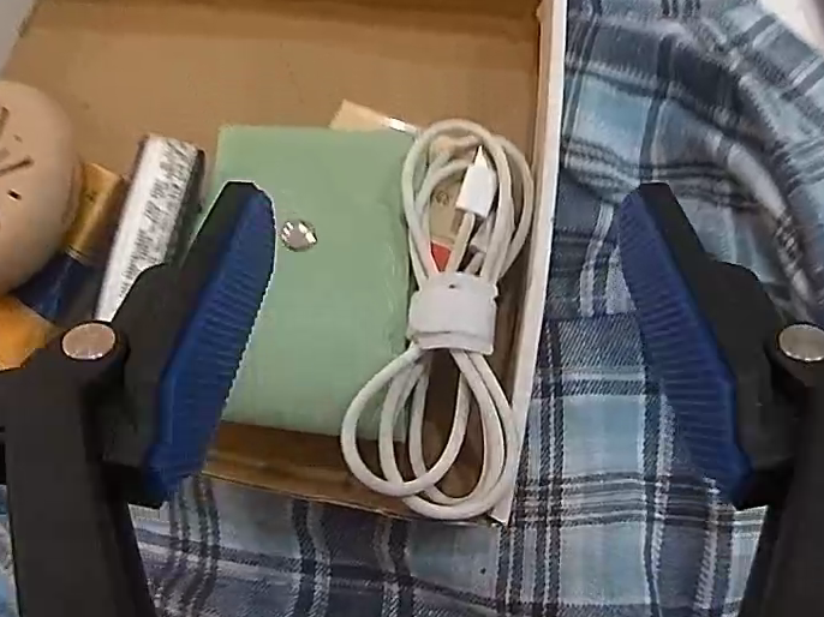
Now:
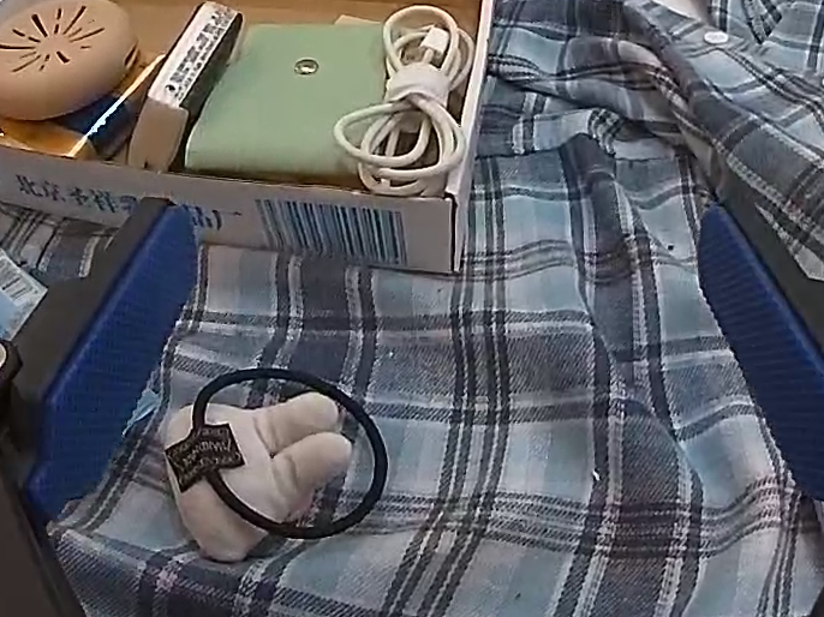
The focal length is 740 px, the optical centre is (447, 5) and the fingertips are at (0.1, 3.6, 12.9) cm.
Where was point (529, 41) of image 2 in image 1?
[605, 103]
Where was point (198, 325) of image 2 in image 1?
[217, 567]
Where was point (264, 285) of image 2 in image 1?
[283, 529]
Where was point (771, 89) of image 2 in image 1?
out of view
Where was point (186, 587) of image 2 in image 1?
out of view
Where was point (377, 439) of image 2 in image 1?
out of view
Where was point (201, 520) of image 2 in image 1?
out of view
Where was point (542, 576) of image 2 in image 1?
out of view
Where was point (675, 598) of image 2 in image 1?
out of view
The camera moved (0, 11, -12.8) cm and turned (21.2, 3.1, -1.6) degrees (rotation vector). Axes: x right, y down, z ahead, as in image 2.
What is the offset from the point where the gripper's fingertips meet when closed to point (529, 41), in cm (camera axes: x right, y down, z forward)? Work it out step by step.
Match in image 1: (605, 103)
Lens distortion: small
Corrected for the turn = (605, 103) rotated by (-21.2, -3.1, 1.6) degrees = (574, 413)
Parallax in y = 413 - 41 = 372 px
Pixels from centre = 413 - 5 = 408 px
Depth = (focal length * move down - pixels from centre * move ahead) / parallax = (740 * 11 - 408 * (-12.8)) / 372 = (8140 - (-5222.4)) / 372 = 13362.4 / 372 = 35.9 cm
Right of the camera = (x - centre x) * depth / focal length = (529 - 447) * 35.9 / 740 = 4.0 cm
Down from the camera = (y - centre y) * depth / focal length = (41 - 5) * 35.9 / 740 = 1.7 cm
From the fingertips = (right, down, depth) - fingertips = (4.0, 1.7, 35.9) - (0.1, 3.6, 12.9) = (3.9, -1.9, 23.0) cm
Between the fingers? no
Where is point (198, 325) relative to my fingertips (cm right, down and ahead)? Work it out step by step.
Match in image 1: (217, 567)
Lens distortion: too large to triangulate
Estimated depth ~ 22.0 cm
Right of the camera ~ -8.3 cm
Down from the camera ~ 10.7 cm
From the fingertips = (right, down, depth) - fingertips = (-8.3, 10.7, 22.0) - (0.1, 3.6, 12.9) = (-8.4, 7.1, 9.1) cm
Between the fingers? no
